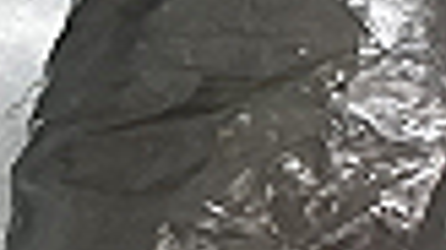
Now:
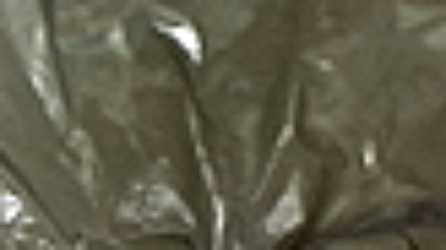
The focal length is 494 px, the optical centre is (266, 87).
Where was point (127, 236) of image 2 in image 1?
out of view
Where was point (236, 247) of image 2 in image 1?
out of view
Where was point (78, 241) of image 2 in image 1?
out of view
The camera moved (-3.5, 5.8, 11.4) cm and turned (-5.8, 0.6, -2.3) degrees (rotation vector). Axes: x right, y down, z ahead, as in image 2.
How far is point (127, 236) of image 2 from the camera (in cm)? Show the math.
Same point in image 1: out of view, so can't triangulate
Depth by eye ≈ 11.4 cm
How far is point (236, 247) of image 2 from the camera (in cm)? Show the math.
Same point in image 1: out of view, so can't triangulate
Depth by eye ≈ 11.3 cm
